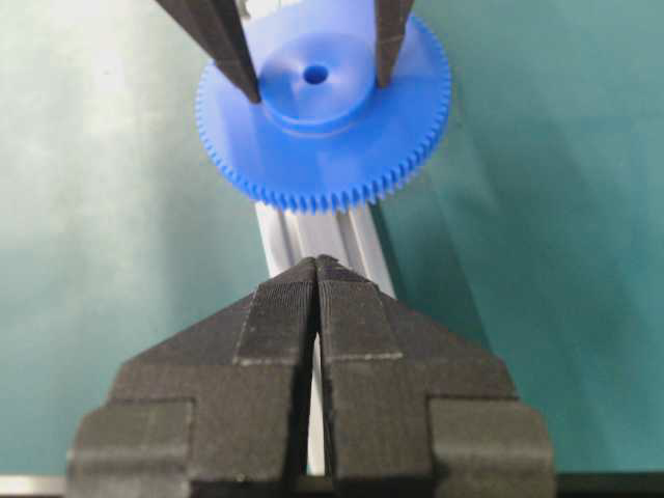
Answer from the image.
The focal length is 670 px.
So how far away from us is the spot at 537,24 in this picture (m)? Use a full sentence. The spot at 537,24 has a depth from the camera of 0.44 metres.
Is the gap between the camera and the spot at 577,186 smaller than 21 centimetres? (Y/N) N
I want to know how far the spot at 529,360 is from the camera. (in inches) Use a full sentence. From the viewpoint of this photo, the spot at 529,360 is 13 inches away.
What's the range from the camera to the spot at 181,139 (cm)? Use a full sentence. The estimated depth of the spot at 181,139 from the camera is 42 centimetres.
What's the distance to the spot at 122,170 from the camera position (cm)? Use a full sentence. The distance between the lens and the spot at 122,170 is 41 centimetres.
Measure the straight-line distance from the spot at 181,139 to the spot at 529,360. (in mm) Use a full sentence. In the real scene, the spot at 181,139 and the spot at 529,360 are separated by 242 millimetres, point to point.
